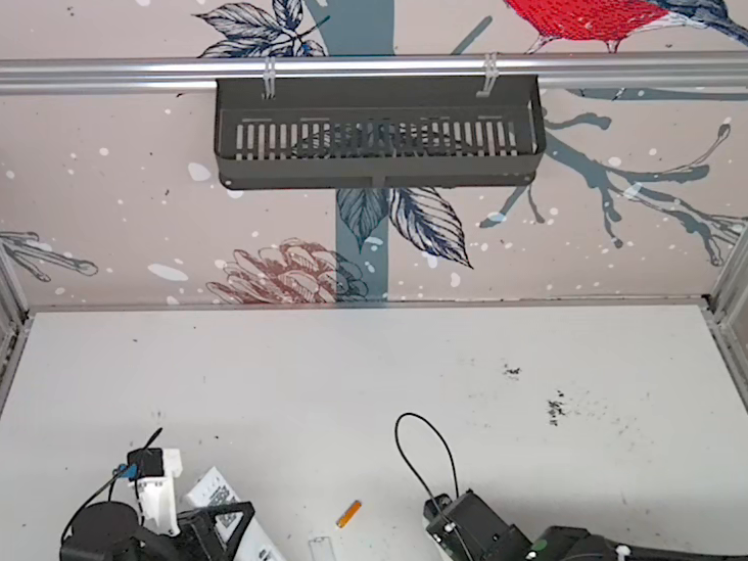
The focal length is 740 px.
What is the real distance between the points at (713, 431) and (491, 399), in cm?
32.2
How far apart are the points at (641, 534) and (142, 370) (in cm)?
77.0
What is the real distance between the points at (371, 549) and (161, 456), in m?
0.332
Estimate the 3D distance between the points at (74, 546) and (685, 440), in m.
0.851
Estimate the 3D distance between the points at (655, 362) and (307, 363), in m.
0.550
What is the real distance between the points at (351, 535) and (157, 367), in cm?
43.0
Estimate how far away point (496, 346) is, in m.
1.201
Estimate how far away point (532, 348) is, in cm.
119.8
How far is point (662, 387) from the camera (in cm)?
113.0
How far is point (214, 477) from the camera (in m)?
0.808
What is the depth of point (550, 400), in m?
1.120
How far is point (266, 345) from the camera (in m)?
1.216
